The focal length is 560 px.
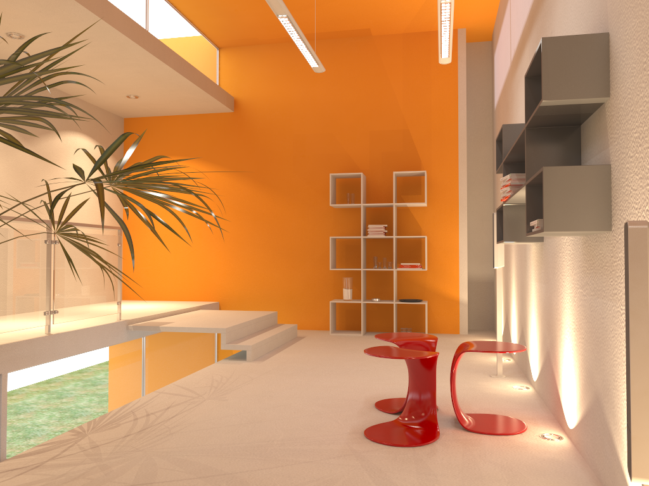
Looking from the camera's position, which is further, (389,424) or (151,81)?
(151,81)

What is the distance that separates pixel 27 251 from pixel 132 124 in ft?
13.9

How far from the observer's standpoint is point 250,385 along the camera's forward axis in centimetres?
420

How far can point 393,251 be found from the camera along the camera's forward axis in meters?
6.80

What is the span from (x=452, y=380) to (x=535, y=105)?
154 cm

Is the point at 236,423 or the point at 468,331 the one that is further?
the point at 468,331

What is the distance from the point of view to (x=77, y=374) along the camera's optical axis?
187 inches

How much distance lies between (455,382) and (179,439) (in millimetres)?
1547

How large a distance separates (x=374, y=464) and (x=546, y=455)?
0.85 m

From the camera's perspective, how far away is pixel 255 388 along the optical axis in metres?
4.10

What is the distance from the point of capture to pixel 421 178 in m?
7.15

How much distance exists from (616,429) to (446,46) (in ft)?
12.1

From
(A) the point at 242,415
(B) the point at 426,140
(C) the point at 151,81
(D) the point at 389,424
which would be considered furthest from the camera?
(B) the point at 426,140

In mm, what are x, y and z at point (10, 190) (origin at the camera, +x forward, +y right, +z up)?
(5914, -3304, 557)

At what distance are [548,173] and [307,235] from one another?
5.31 m

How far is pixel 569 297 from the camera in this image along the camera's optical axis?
9.65ft

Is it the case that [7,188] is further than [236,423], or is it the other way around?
[7,188]

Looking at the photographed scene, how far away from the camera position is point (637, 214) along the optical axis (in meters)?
1.91

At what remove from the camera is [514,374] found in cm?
459

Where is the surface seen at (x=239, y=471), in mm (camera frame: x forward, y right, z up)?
(2497, -379, -1018)

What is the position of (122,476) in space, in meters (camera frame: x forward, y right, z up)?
(2.45, -0.88, -1.02)

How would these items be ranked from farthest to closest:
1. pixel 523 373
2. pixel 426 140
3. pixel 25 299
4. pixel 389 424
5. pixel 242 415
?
1. pixel 426 140
2. pixel 523 373
3. pixel 25 299
4. pixel 242 415
5. pixel 389 424

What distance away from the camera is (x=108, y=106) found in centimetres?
742
